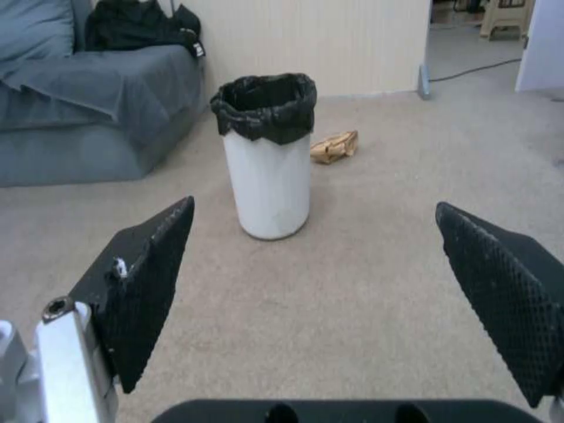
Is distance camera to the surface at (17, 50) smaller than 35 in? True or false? false
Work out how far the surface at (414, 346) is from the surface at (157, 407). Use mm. 424 mm
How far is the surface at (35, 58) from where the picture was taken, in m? 1.291 m
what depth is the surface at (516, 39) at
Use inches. 93.2 in
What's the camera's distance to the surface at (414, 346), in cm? 48.4 cm
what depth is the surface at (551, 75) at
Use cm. 139.5 cm
